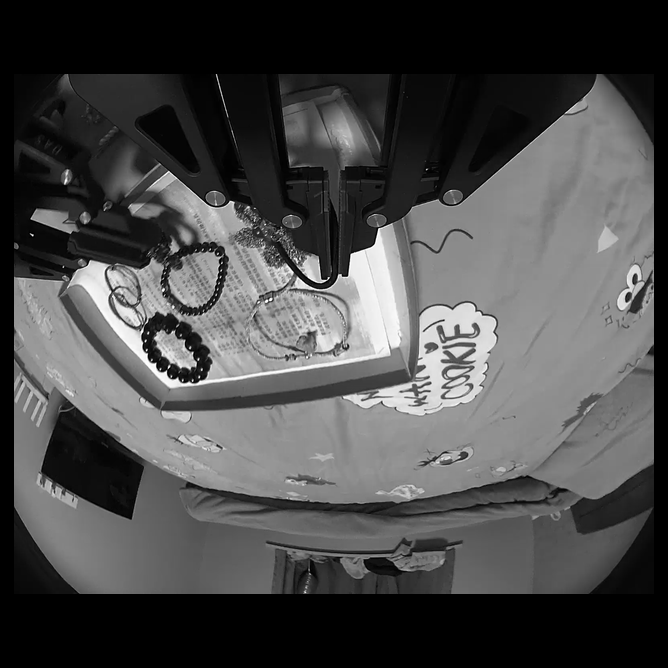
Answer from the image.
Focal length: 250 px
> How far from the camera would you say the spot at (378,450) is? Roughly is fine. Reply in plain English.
From where the picture was taken, the spot at (378,450) is about 0.36 m away.
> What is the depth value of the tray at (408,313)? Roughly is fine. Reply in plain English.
The tray at (408,313) has a depth from the camera of 0.15 m.
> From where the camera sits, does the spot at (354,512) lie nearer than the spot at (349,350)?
no
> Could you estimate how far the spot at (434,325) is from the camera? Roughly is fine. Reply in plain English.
The distance between the lens and the spot at (434,325) is 0.18 m.
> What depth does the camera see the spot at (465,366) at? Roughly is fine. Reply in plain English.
The camera's distance to the spot at (465,366) comes out to 0.21 m.
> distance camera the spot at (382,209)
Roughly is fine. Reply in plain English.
The spot at (382,209) is at a depth of 0.07 m.
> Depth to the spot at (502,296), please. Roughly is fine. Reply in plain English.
The camera is separated from the spot at (502,296) by 0.15 m.
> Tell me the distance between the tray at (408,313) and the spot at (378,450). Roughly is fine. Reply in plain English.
Measured point to point, the tray at (408,313) and the spot at (378,450) are 0.30 m apart.
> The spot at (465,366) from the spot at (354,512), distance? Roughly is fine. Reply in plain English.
Between the spot at (465,366) and the spot at (354,512), the distance is 0.86 m.
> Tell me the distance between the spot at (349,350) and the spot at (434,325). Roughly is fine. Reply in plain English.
The straight-line distance between the spot at (349,350) and the spot at (434,325) is 0.07 m.
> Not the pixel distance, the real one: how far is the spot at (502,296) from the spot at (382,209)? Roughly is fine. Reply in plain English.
The segment joining the spot at (502,296) and the spot at (382,209) has a length of 0.14 m.
